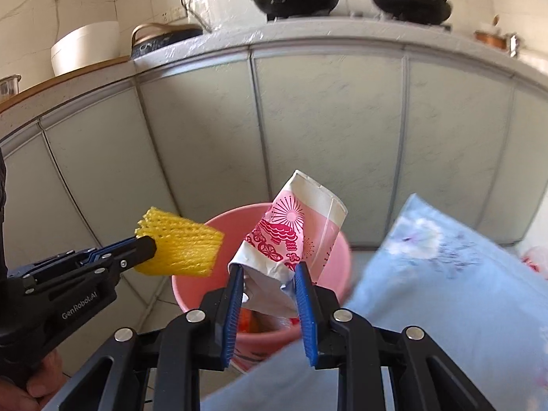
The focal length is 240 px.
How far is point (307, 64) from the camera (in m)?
0.520
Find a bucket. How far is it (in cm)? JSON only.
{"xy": [253, 348], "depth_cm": 22.8}
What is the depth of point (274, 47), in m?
0.506
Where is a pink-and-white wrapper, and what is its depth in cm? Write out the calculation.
Pixel: (303, 221)
Opposite edges: (250, 309), (326, 188)
Span in pixels = sqrt((326 - 250)**2 + (309 - 188)**2) = 143 px
Real span ~ 9.3 cm
Distance from the camera = focal length * real span / span in pixels = 240 * 9.3 / 143 = 15.6 cm
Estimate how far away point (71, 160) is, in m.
0.430
